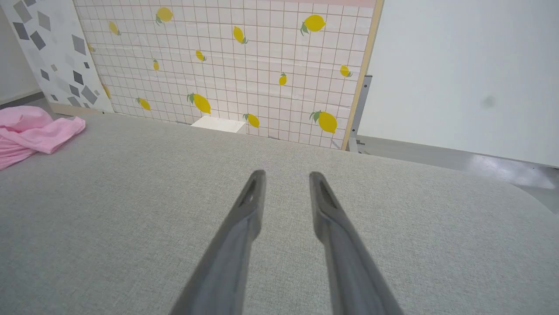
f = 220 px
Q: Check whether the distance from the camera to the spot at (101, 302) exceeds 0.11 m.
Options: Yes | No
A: Yes
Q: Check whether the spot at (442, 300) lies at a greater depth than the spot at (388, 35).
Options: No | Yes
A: No
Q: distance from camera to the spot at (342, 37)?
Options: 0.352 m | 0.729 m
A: 0.729 m
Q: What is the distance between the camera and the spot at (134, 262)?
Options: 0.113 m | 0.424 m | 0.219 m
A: 0.219 m
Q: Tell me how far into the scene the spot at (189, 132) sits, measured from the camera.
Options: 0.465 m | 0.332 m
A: 0.465 m
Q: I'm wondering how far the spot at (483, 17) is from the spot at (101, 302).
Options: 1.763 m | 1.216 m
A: 1.216 m
